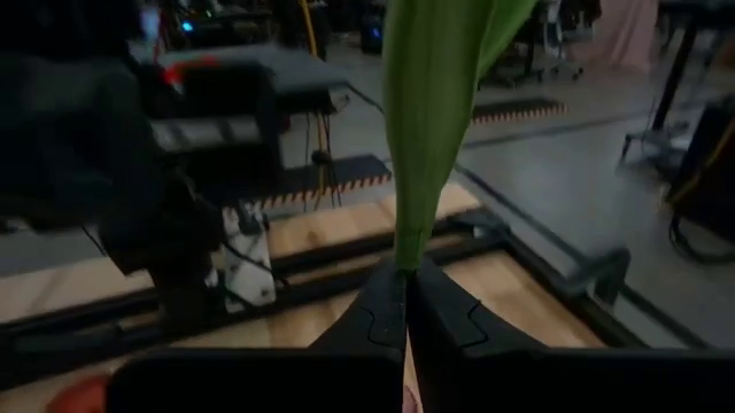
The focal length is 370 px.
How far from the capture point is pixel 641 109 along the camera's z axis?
3303mm

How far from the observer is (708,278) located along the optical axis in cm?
155.3

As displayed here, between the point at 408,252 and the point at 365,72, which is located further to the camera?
the point at 365,72

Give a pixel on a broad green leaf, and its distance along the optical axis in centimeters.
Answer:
[432, 103], 8.7 centimeters

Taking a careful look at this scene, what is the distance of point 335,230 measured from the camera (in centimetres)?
51.8

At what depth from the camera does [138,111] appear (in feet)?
0.50

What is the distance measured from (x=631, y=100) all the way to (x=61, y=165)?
439.2 cm

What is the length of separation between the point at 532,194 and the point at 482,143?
31.26 inches

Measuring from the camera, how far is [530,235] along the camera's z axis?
1891 mm

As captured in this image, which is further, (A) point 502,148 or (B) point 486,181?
(A) point 502,148

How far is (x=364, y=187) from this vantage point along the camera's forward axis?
227.0 cm

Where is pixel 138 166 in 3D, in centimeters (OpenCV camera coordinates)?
(-9.6, -1.7, 15.4)

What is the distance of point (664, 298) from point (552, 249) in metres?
0.46

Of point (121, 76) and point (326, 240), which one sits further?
point (326, 240)

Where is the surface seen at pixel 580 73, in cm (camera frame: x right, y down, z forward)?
(252.0, -161.0, 444.7)

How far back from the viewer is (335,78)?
68.7 centimetres

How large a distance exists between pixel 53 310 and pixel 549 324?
1.707 feet

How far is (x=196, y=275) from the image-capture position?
1.178ft
